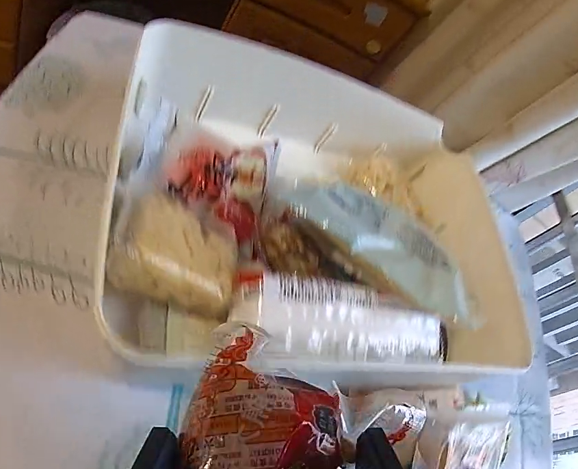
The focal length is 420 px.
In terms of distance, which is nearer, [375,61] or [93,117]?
[93,117]

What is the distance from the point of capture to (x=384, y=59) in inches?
34.61

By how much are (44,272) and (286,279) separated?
0.151 metres

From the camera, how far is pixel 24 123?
280mm

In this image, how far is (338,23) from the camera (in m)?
0.825

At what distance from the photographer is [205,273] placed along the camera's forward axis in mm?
233

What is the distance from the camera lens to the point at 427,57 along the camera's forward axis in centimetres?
73.7

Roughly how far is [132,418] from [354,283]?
0.160 meters

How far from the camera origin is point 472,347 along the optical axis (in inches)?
13.35

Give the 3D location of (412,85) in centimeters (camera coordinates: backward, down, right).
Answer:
(-75.4, -29.6, 23.5)

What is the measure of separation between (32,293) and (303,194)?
7.27 inches

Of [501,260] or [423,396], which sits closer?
[423,396]

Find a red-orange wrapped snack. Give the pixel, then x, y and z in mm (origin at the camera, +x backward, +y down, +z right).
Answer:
(258, 450), at (-90, 51, -7)

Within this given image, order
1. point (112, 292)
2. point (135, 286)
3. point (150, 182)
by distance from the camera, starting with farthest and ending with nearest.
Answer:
point (150, 182) > point (112, 292) > point (135, 286)

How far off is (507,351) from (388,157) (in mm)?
224

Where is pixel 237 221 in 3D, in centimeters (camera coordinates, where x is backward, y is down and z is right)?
(-28.4, -0.9, -3.4)

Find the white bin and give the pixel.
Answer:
[319,365]

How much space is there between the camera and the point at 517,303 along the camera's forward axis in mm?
315

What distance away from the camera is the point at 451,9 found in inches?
28.23
